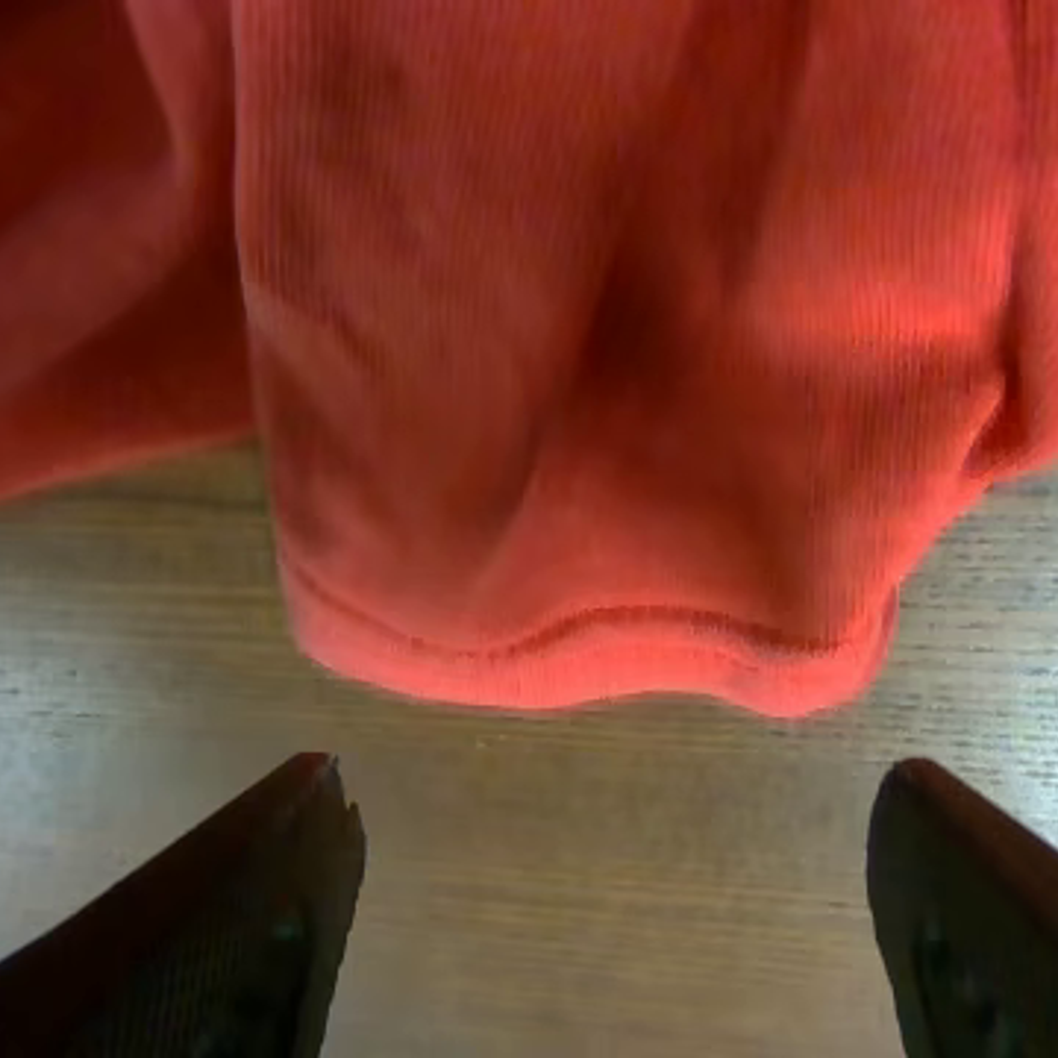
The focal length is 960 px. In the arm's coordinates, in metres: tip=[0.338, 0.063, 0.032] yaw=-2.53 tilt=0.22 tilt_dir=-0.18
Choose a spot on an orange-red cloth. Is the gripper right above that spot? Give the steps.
Orange-red cloth: pixel (639, 280)
Going straight down, the gripper lands at: (658, 681)
Gap right in the picture: about -0.001 m
Gap up in the picture: about 0.057 m
Picture right, in the arm's axes = (cos(yaw), sin(yaw)) = (cos(-2.53), sin(-2.53)) = (-0.819, -0.574)
Picture up, in the arm's axes = (-sin(yaw), cos(yaw)) = (0.574, -0.819)
Move = gap right * picture right + gap up * picture up = -0.001 * (-0.819, -0.574) + 0.057 * (0.574, -0.819) = (0.034, -0.046) m
Target = tip + move = (0.338, 0.063) + (0.034, -0.046) = (0.372, 0.017) m
Distance to move = sqrt(0.034^2 + (-0.046)^2) = 0.057 m
Lined up (within 0.02 m)? 0.057 >= 0.02, so no
